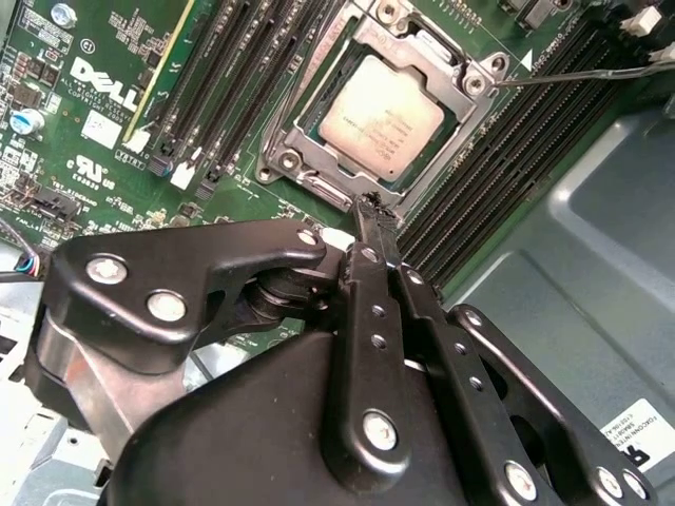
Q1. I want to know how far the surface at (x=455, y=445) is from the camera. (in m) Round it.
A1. 0.07

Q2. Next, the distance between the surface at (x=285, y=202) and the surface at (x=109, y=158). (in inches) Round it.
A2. 3

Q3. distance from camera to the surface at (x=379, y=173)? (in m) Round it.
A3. 0.18

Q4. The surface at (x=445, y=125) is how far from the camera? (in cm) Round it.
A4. 18

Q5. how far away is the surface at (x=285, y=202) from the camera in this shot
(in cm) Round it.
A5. 20

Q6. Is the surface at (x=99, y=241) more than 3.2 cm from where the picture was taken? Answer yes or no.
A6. yes

